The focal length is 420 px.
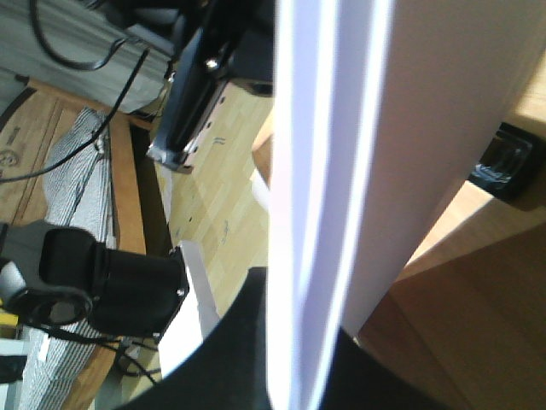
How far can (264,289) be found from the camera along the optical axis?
0.10 metres

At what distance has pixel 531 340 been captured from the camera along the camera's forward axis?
0.21 metres

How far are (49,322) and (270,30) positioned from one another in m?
0.37

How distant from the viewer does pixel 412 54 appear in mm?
78

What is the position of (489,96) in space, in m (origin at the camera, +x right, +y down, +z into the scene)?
(0.068, -0.029, 0.134)

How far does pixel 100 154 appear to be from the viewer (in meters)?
2.19

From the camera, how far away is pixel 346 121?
0.07 metres

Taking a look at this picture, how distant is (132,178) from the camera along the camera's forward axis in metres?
2.21

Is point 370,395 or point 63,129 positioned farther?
point 63,129

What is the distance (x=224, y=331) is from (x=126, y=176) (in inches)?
87.86

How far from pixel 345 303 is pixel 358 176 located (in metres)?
0.07

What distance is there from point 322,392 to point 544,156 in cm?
21.6

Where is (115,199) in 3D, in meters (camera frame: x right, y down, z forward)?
(-0.723, 0.045, 1.963)

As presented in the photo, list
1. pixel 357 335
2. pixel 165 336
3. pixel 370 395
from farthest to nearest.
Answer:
pixel 165 336
pixel 357 335
pixel 370 395

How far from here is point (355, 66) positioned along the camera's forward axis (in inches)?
2.47

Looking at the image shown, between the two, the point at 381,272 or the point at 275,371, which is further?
the point at 381,272

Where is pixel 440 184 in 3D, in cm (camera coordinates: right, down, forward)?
(5.5, -0.2, 14.0)

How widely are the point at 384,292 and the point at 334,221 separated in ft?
0.55

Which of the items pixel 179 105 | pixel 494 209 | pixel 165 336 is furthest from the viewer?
pixel 165 336

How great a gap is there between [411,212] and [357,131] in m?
0.07

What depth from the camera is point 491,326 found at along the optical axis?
0.734 feet

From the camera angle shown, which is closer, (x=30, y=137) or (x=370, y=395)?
(x=370, y=395)

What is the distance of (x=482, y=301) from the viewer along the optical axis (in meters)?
0.23
